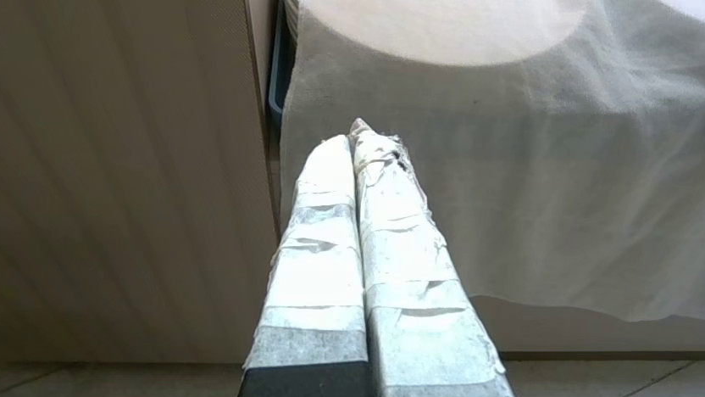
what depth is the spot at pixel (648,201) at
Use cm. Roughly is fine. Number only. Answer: 44
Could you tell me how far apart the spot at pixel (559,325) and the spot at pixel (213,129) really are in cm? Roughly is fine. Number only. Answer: 47
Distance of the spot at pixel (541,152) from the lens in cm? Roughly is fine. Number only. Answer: 40
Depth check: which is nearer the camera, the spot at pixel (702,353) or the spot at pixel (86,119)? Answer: spot at pixel (86,119)
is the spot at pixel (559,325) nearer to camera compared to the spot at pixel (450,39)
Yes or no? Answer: No.
